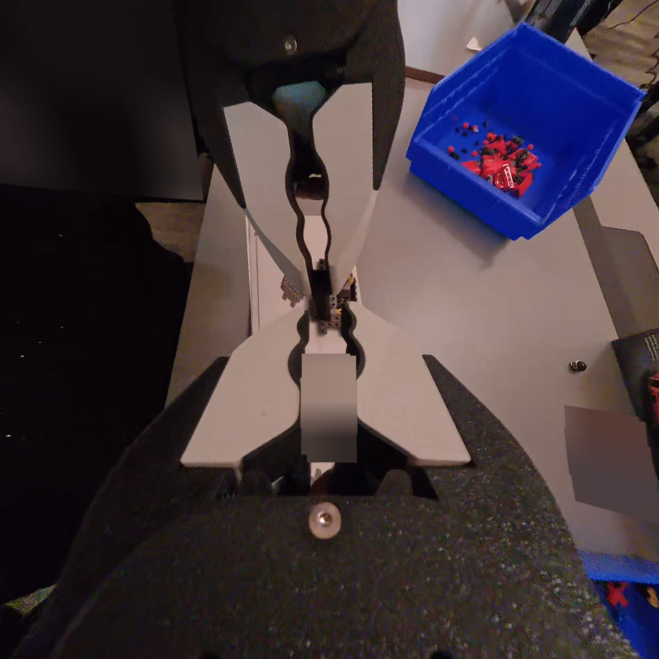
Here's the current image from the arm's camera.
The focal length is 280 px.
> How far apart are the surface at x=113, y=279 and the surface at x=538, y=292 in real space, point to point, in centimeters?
51.1
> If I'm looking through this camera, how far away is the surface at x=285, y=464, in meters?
0.074
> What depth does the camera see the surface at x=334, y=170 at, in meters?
0.126
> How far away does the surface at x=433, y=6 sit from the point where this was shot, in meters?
0.590
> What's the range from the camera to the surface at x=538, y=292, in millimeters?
387
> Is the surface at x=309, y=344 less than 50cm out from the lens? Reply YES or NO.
YES.
